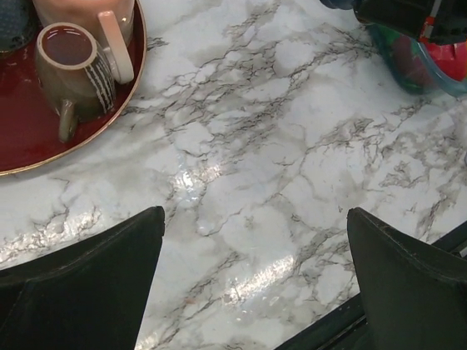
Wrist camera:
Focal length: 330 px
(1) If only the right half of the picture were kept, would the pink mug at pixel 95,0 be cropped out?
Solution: yes
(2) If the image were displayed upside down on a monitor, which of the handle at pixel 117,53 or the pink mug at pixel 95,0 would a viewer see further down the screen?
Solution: the pink mug
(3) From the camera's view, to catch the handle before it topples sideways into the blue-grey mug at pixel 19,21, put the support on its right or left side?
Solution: left
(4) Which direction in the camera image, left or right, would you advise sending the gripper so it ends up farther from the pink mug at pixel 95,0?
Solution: right
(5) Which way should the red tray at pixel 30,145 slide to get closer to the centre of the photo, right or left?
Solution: right
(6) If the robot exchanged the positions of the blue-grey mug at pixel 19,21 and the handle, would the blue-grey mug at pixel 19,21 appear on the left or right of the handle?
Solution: right
